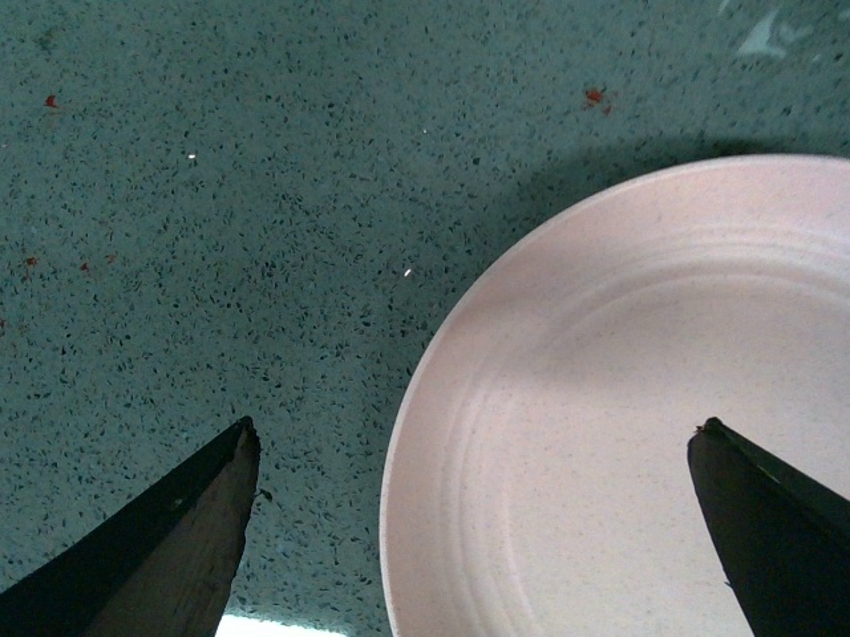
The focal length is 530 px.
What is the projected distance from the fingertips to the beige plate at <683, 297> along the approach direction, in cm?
8.4 centimeters
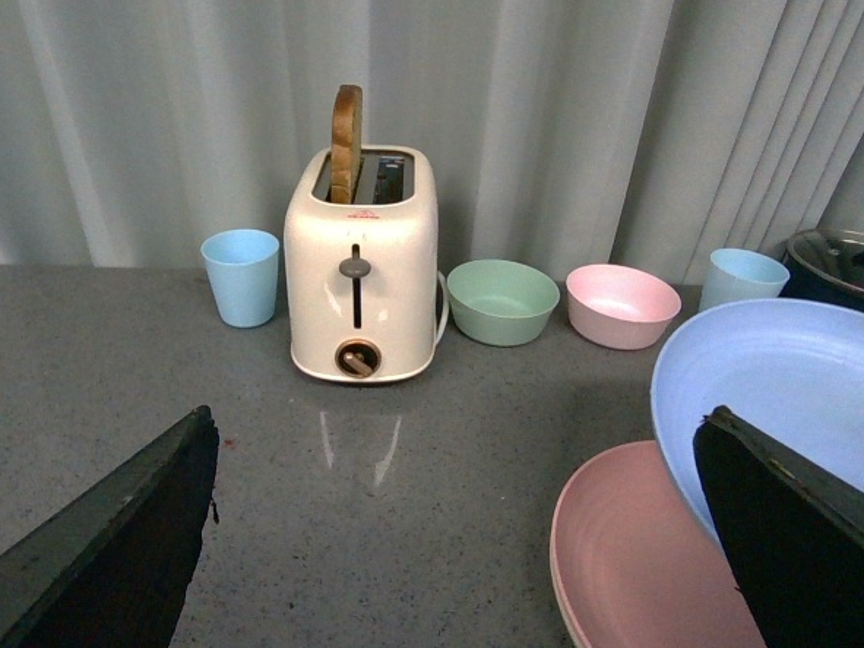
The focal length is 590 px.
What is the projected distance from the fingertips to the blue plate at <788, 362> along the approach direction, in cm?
18.9 centimeters
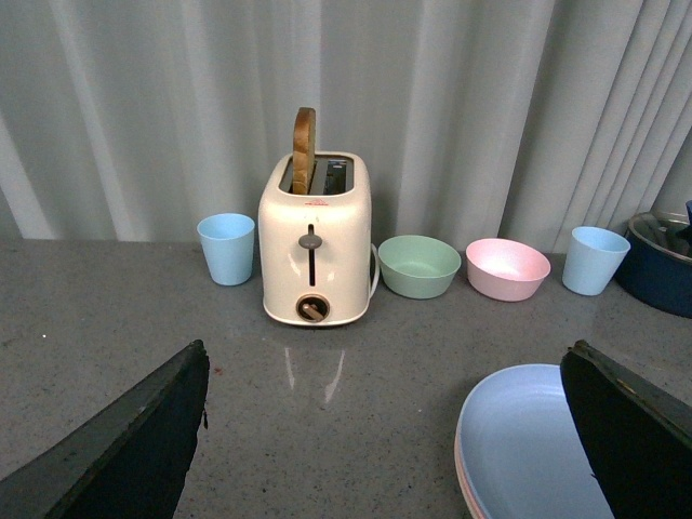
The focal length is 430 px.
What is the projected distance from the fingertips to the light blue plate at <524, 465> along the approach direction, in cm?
16.4 centimeters
